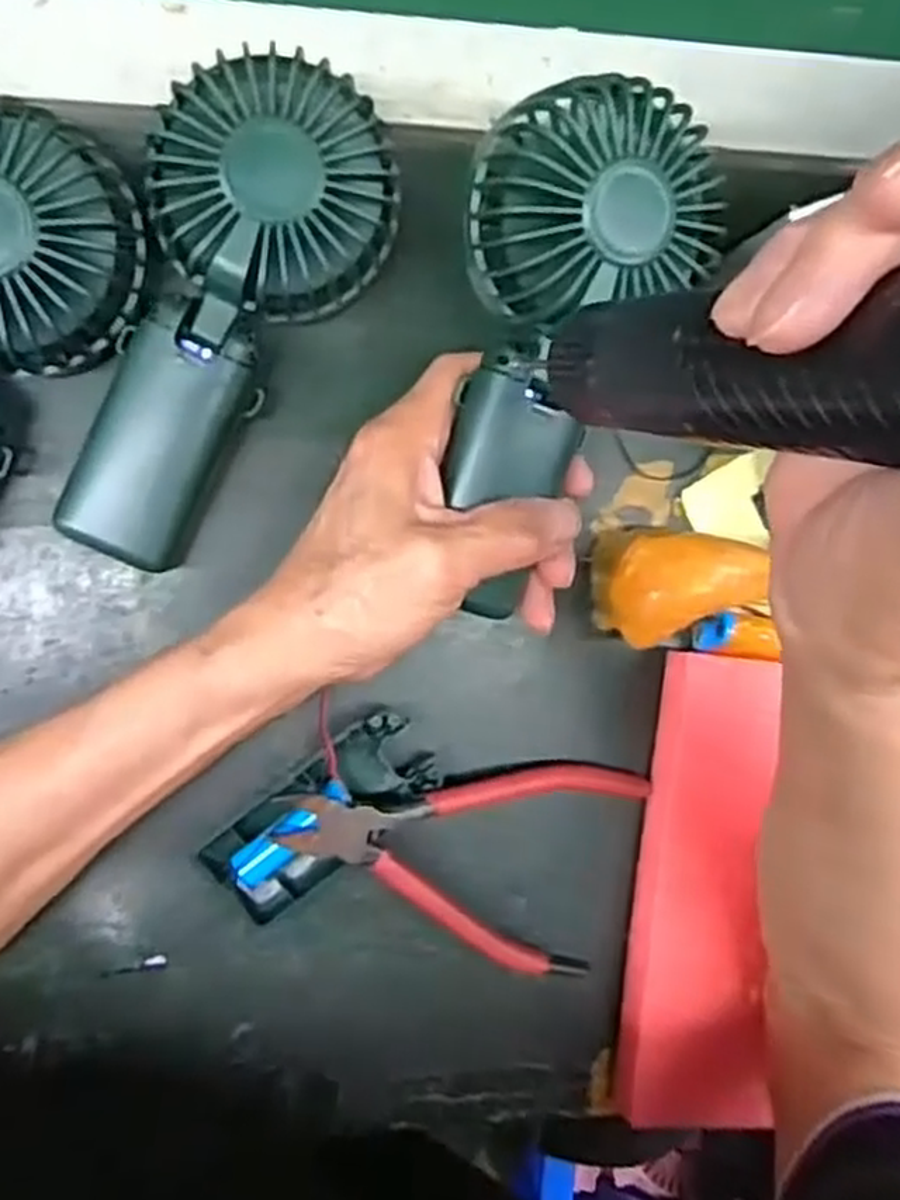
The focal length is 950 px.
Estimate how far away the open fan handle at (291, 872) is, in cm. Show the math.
Edge pixels: (217, 879), (408, 719)
Physical size across the view ≈ 9.7 cm
Size in pixels = √((408 − 217)² + (879 − 719)²) = 249 px
Distance from the camera = focal length × physical size / size in pixels = 950 × 9.7 / 249 = 37.0 cm
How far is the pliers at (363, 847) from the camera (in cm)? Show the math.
Edge pixels: (299, 800), (647, 798)
Physical size across the view ≈ 13.8 cm
Size in pixels = √((647 − 299)² + (800 − 798)²) = 348 px
Distance from the camera = focal length × physical size / size in pixels = 950 × 13.8 / 348 = 37.7 cm
